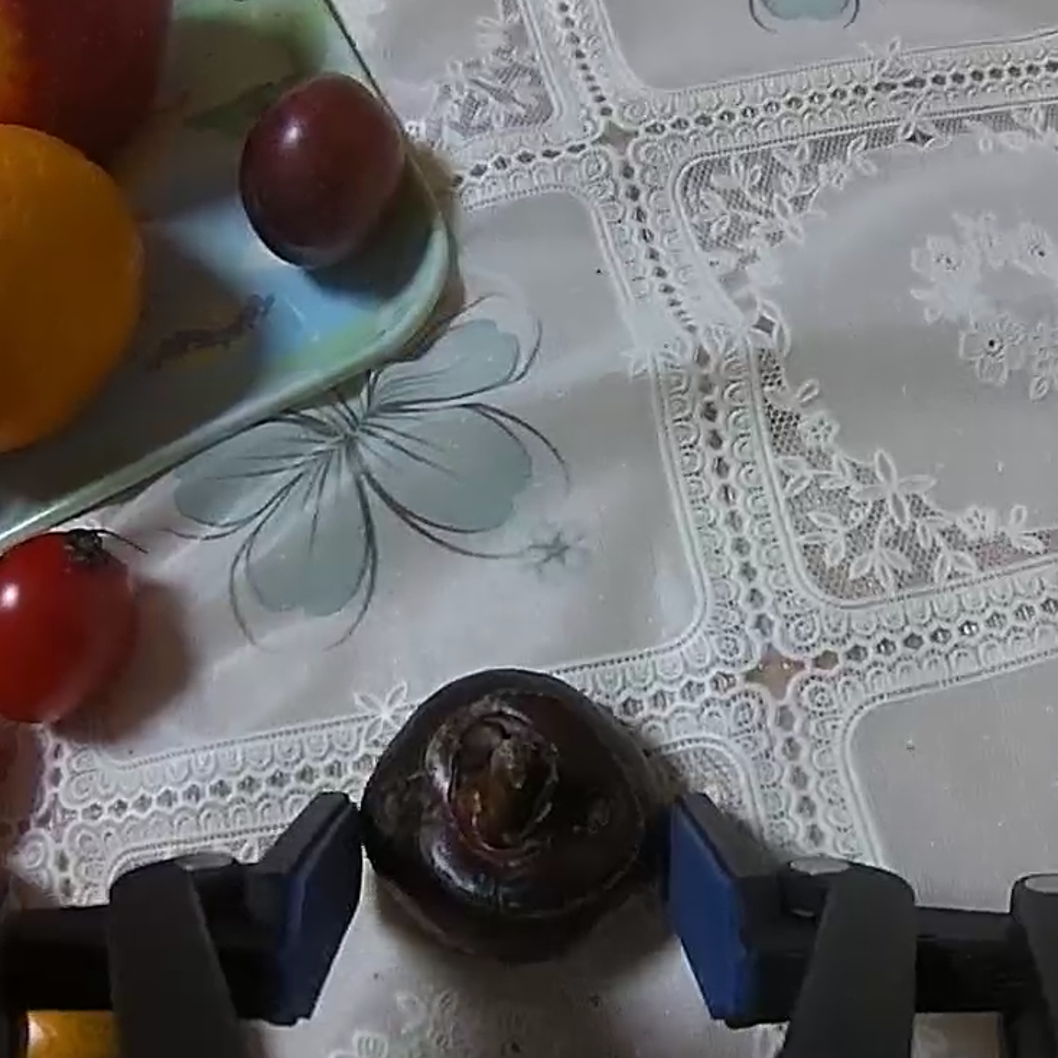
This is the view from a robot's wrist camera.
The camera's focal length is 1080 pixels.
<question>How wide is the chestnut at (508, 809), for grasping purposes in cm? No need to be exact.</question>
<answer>4 centimeters</answer>
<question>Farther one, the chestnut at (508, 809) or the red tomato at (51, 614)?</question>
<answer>the red tomato</answer>
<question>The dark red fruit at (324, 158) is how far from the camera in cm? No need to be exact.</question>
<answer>20 centimeters</answer>
